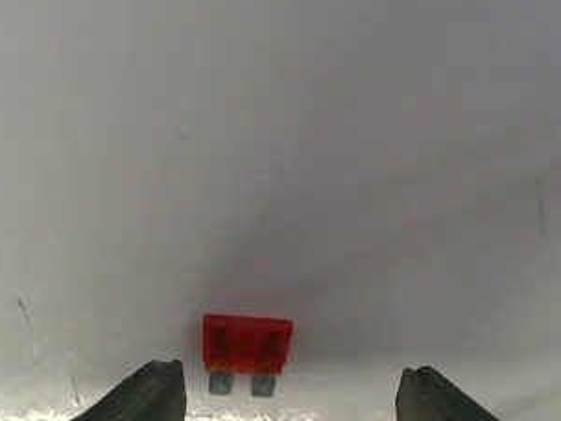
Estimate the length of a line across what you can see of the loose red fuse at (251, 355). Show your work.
Physical size ≈ 1.8 cm
Edges: (201, 352), (286, 358)
Size in the image = √((286 - 201)² + (358 - 352)²) = 85 px
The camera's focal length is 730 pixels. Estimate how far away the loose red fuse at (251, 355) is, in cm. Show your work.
Distance = focal length · physical size / size in the image = 730 · 1.8 / 85 = 15.5 cm
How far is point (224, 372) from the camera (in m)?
0.159
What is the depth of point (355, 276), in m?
0.156
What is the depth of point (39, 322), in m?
0.152
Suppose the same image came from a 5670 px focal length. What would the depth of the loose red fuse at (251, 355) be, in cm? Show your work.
Distance = focal length · physical size / size in the image = 5670 · 1.8 / 85 = 120.1 cm
